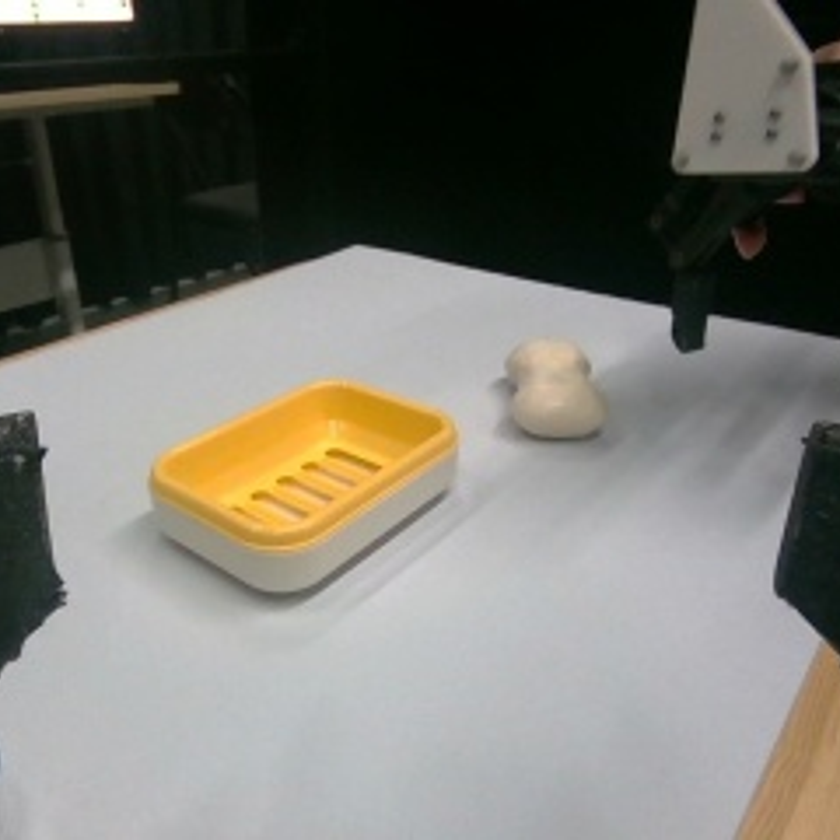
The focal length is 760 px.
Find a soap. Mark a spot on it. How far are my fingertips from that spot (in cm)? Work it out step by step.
Where the fingertips would meet: pixel (408, 471), depth ≈ 11.4 cm
Soap: pixel (554, 386), depth ≈ 41.5 cm
Ahead = object depth − fingertip depth = 41.5 − 11.4 = 30.1 cm
Right of the fingertips ≈ 10.6 cm
Down from the fingertips ≈ -2.6 cm
Distance = √(ahead² + right² + down²) = √(30.1² + 10.6² + (-2.6)²) = 32.0 cm
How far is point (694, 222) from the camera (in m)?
0.369
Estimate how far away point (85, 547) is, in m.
0.343
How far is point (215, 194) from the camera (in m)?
1.944
